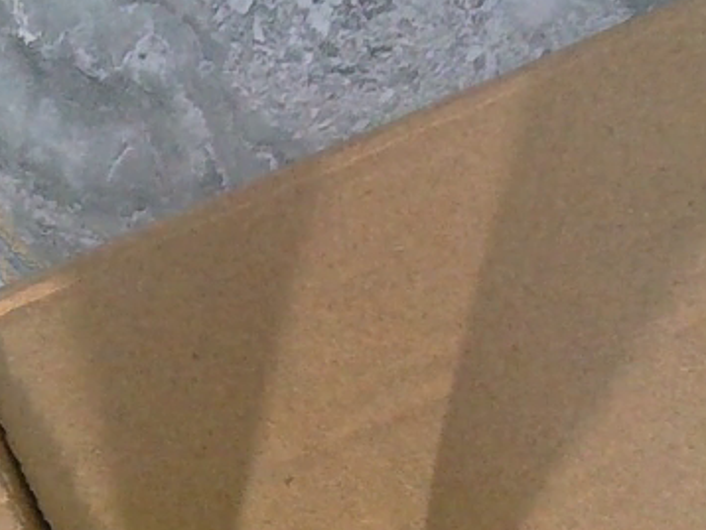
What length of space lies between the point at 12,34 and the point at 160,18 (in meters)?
0.02

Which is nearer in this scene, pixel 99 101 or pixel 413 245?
pixel 413 245

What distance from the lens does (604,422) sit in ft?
0.31

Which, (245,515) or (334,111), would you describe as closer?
(245,515)

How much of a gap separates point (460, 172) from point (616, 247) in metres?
0.02

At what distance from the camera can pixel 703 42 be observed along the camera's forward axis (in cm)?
10.0

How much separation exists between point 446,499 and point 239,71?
7.5cm

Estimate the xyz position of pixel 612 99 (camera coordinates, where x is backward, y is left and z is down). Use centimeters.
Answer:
(-9.7, -3.1, -1.9)

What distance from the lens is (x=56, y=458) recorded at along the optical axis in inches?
3.31

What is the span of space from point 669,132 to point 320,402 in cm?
5.3

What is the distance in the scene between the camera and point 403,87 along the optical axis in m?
0.13

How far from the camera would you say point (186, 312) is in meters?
0.09

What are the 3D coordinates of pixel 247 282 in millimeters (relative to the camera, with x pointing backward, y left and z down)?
(-89, 12, 2)

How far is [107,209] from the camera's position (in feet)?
0.41

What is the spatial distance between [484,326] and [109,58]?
0.07 metres

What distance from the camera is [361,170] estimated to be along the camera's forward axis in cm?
9.2

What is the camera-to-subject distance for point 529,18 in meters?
0.13

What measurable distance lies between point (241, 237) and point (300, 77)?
0.156 feet

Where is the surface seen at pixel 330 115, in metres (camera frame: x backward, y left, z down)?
(-0.129, 0.004, -0.024)

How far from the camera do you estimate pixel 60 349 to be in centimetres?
8.5
